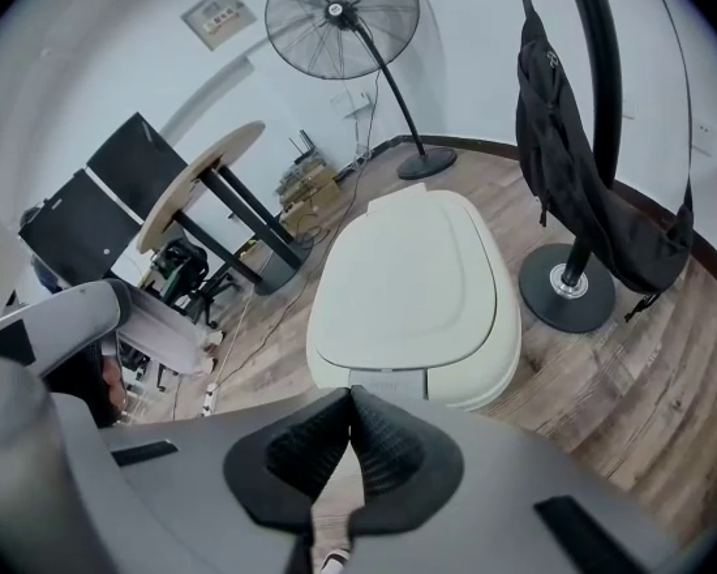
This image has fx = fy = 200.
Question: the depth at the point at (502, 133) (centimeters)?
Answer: Roughly 84.4 cm from the viewpoint.

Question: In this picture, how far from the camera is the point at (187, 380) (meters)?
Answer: I'd say 1.273 m.

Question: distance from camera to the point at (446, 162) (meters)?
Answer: It's 1.147 m away.

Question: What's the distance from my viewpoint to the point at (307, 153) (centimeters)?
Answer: Around 161.4 cm.

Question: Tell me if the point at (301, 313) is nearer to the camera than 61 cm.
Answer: nope

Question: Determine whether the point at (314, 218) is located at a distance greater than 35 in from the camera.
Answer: yep

